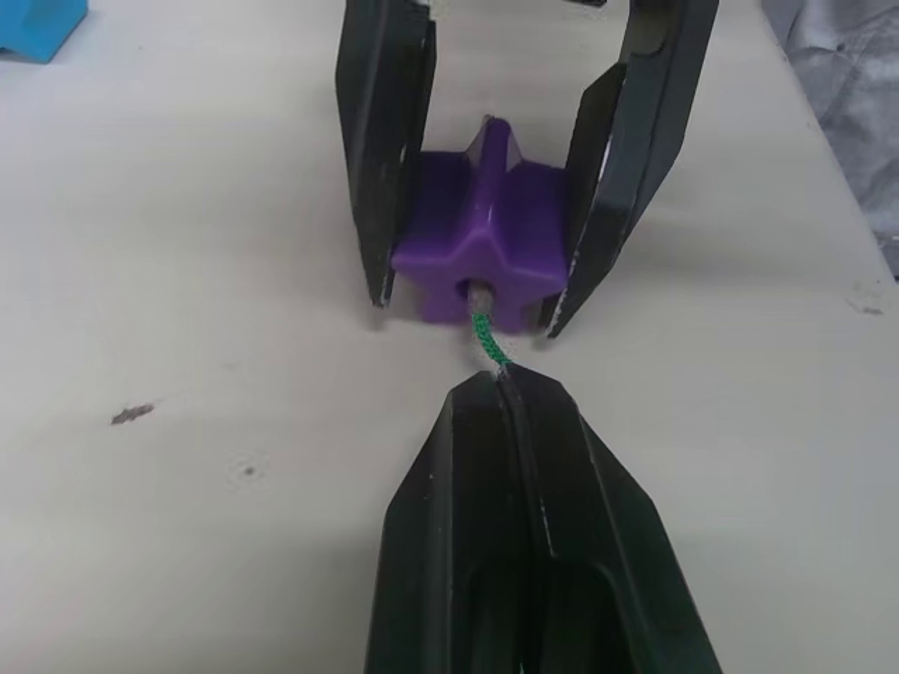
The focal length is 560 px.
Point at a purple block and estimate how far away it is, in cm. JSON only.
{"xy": [488, 207], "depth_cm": 9.4}
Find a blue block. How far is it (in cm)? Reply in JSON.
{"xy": [35, 27], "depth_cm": 15.0}
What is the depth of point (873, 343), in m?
0.11
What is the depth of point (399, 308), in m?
0.11
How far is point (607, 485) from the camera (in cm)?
6.6
